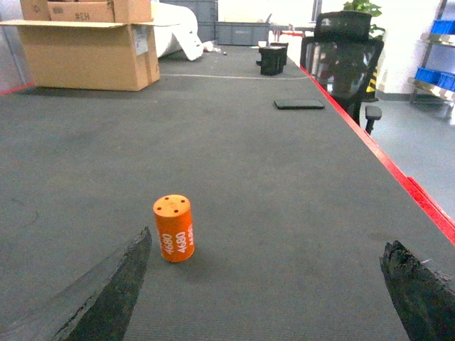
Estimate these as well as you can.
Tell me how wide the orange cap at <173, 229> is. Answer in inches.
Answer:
1.7 in
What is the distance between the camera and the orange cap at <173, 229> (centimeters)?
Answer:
34.5 cm
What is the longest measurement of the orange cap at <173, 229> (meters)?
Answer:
0.090 m
